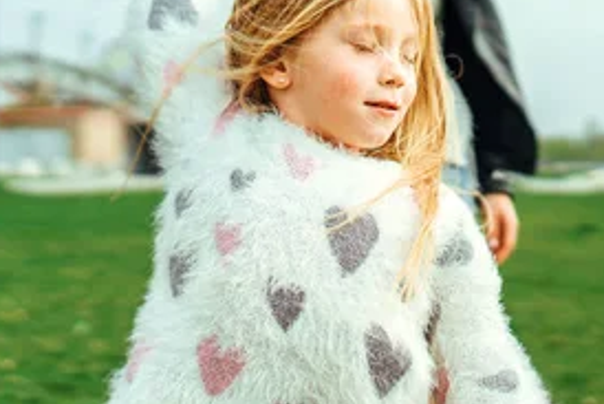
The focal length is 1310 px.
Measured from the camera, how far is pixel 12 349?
567cm

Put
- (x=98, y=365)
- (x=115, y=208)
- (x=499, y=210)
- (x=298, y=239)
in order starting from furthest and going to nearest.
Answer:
1. (x=115, y=208)
2. (x=98, y=365)
3. (x=499, y=210)
4. (x=298, y=239)

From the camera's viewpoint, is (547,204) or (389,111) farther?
(547,204)

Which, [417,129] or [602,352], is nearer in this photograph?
[417,129]

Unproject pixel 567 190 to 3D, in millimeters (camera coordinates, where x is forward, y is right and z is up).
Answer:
(23916, 4891, 201)

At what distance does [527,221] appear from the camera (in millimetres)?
14126

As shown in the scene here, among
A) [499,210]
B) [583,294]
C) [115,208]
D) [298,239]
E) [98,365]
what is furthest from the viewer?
[115,208]

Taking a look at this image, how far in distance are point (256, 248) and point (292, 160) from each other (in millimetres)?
130

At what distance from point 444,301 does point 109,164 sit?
4009cm

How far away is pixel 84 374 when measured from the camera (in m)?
5.16

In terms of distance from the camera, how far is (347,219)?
164 cm

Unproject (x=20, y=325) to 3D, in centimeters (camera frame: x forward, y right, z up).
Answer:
(633, -133, -58)

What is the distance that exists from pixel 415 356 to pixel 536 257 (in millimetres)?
8430

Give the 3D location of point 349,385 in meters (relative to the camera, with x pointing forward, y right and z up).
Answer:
(1.61, 0.06, -0.22)

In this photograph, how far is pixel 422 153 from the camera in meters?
1.74

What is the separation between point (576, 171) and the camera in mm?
34849

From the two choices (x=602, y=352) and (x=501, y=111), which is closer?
(x=501, y=111)

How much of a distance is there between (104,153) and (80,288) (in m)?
36.7

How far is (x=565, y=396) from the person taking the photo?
4.68 metres

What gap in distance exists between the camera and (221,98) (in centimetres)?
179

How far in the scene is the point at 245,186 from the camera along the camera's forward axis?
1.67 metres

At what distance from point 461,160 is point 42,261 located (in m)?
7.37
